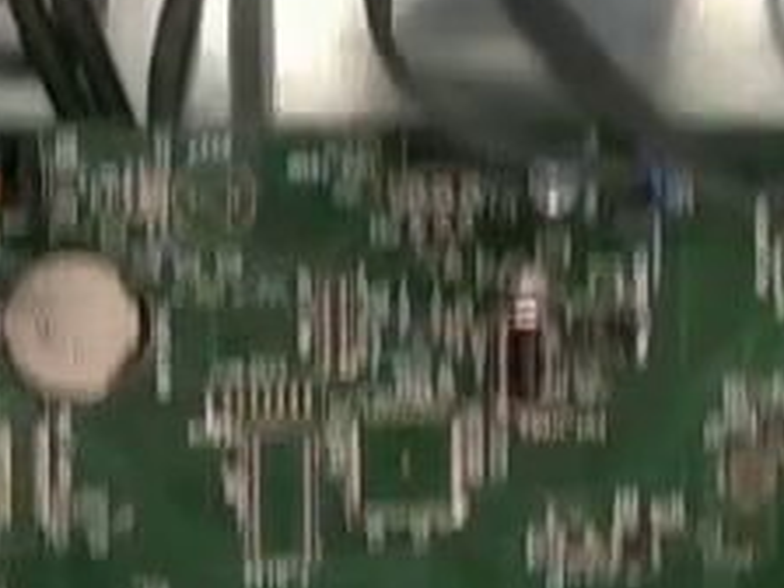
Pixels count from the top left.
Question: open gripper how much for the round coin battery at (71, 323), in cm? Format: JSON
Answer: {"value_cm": 2.1}

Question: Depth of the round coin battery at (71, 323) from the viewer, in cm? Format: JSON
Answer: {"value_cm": 20.1}

